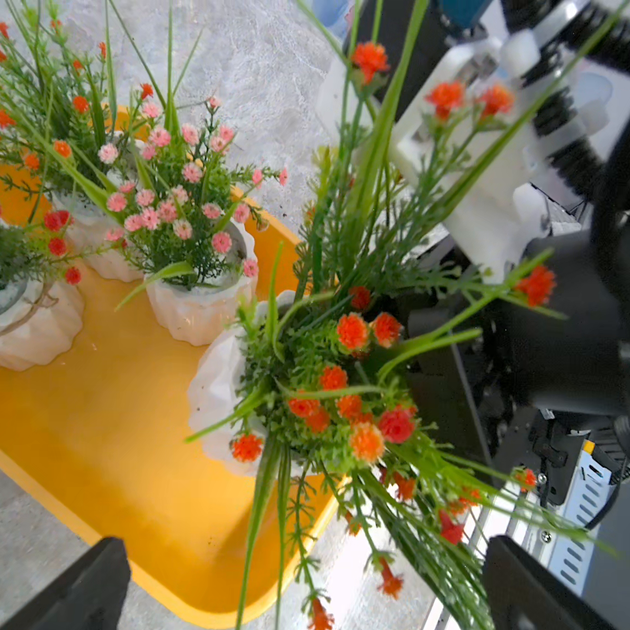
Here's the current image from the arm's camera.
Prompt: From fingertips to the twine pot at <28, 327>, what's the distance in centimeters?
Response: 26.4

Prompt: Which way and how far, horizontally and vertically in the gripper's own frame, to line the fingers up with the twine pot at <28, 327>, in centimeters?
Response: 19.6 to the left, then 2.3 down

